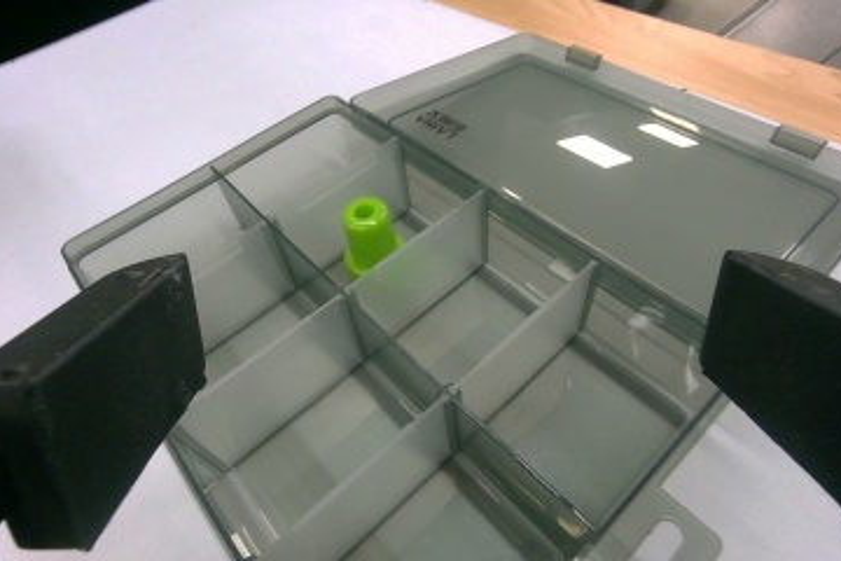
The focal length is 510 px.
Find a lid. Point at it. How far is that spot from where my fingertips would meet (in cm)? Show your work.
Where the fingertips would meet: pixel (455, 310), depth ≈ 11.2 cm
Lid: pixel (671, 181), depth ≈ 23.3 cm
Ahead = object depth - fingertip depth = 23.3 - 11.2 = 12.1 cm
Right of the fingertips ≈ 10.9 cm
Down from the fingertips ≈ -5.2 cm
Straight-line distance = √(ahead² + right² + down²) = √(12.1² + 10.9² + (-5.2)²) = 17.1 cm
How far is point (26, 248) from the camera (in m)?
0.255
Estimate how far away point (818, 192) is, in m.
0.218
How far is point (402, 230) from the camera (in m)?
0.233
